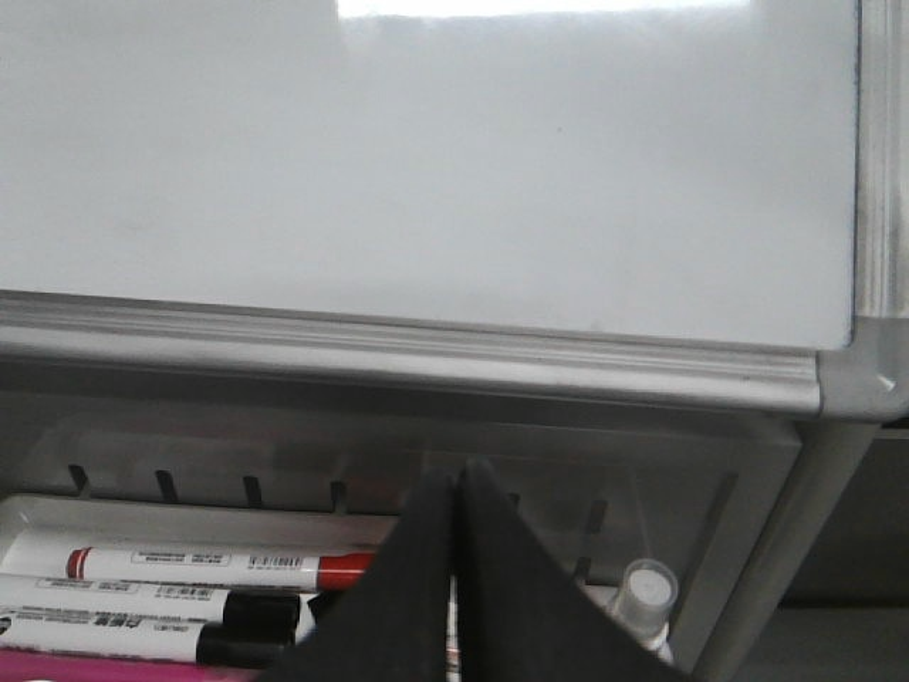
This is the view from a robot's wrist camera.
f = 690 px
[request] How much approach distance remains between the fingertips and the board at <428, 158>? Tell me briefly.
[reply] 0.122 m from the fingertips.
[request] Relative to the gripper's current aim, how far over and up or down is the board at <428, 158>? Reply in plain English.
[reply] 0.009 m left and 0.044 m up in the gripper's own frame.
